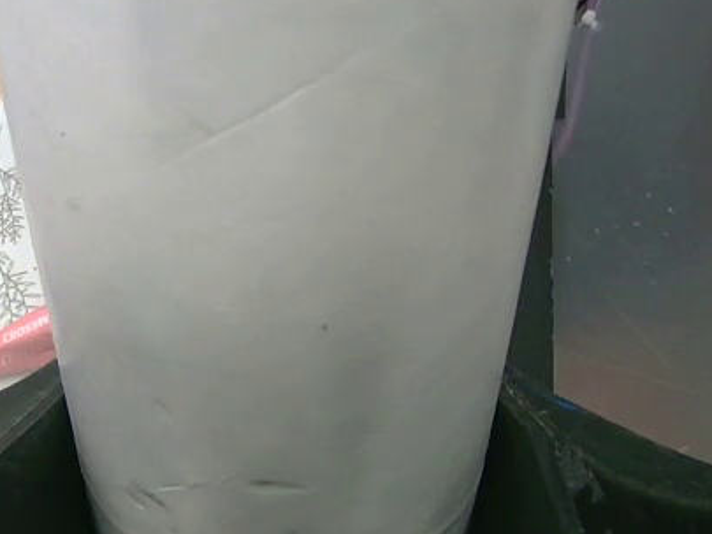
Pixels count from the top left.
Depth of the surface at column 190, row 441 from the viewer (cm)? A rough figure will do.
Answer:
Somewhere near 7cm.
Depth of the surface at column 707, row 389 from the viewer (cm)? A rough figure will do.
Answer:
Somewhere near 40cm.
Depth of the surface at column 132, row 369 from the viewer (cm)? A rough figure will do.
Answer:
Somewhere near 7cm.
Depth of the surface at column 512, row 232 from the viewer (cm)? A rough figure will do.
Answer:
Somewhere near 7cm.
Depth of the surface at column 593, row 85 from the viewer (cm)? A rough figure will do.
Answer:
Somewhere near 46cm.
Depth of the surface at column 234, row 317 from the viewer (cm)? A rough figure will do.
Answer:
Somewhere near 6cm.
